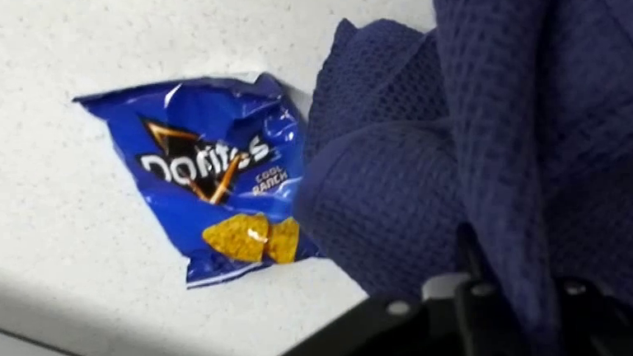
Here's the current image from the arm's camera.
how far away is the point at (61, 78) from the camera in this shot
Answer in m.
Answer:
The camera is 0.393 m from the point at (61, 78).
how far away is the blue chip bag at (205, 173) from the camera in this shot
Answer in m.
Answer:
The camera is 0.368 m from the blue chip bag at (205, 173).
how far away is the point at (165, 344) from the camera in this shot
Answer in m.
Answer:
The camera is 0.532 m from the point at (165, 344).
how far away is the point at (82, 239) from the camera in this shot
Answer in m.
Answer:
The camera is 0.475 m from the point at (82, 239).
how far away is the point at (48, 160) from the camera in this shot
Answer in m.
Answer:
The camera is 0.435 m from the point at (48, 160).
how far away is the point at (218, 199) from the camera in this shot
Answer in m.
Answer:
The camera is 0.377 m from the point at (218, 199).
